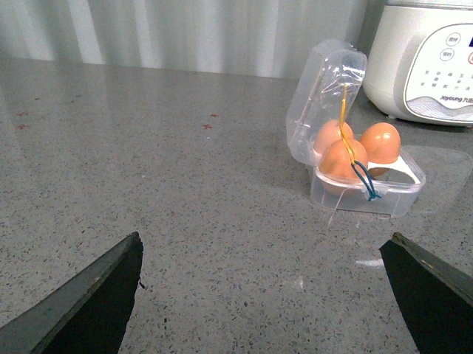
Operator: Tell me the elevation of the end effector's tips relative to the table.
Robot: 10 centimeters.
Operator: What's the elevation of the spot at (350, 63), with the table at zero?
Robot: 13 centimeters.
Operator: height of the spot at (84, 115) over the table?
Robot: 0 centimeters.
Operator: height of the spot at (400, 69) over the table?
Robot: 9 centimeters.
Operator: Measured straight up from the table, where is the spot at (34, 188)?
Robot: 0 centimeters.
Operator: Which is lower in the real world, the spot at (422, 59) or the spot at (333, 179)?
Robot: The spot at (333, 179).
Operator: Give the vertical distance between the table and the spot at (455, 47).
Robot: 12 centimeters.
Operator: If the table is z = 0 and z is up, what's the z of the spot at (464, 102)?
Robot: 5 centimeters.
